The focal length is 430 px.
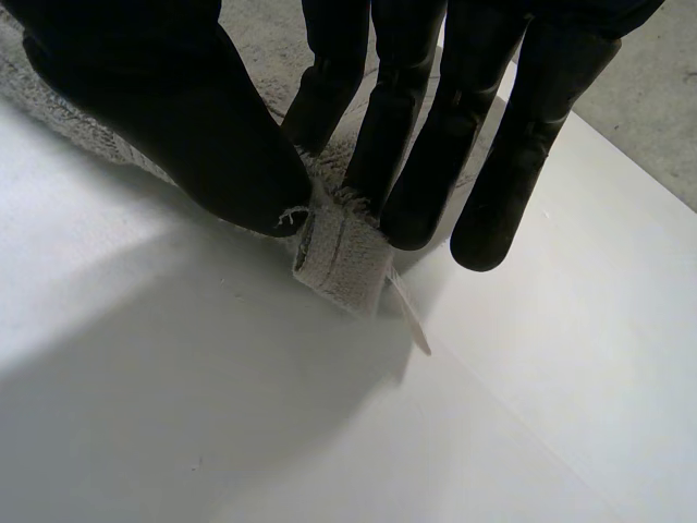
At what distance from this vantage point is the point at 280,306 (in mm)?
146

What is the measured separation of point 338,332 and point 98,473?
7.9cm

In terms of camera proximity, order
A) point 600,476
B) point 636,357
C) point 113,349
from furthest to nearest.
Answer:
point 636,357
point 600,476
point 113,349

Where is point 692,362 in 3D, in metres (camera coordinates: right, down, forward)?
(0.223, 0.067, 0.273)

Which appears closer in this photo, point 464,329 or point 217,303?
point 217,303

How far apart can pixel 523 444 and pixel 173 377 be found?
0.432ft

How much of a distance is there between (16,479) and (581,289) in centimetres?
27.1

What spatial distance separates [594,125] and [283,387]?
614 millimetres

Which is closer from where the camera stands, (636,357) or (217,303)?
(217,303)

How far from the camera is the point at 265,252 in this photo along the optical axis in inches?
6.14

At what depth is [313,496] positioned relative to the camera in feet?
0.389

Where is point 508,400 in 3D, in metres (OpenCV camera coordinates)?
(0.067, 0.058, 0.174)

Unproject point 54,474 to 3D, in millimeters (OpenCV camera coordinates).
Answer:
(-66, 49, 97)

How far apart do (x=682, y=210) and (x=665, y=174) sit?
0.062m

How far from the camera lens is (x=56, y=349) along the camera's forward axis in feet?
0.361

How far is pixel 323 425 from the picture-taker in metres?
0.131

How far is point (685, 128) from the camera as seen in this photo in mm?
529

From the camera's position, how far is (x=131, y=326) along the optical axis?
0.121 m

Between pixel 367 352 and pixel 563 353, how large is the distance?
116 mm

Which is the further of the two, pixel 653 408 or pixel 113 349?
pixel 653 408

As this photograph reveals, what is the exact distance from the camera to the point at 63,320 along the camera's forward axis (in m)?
0.114

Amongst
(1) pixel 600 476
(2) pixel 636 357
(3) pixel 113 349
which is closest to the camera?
(3) pixel 113 349

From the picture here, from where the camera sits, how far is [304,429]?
0.418ft
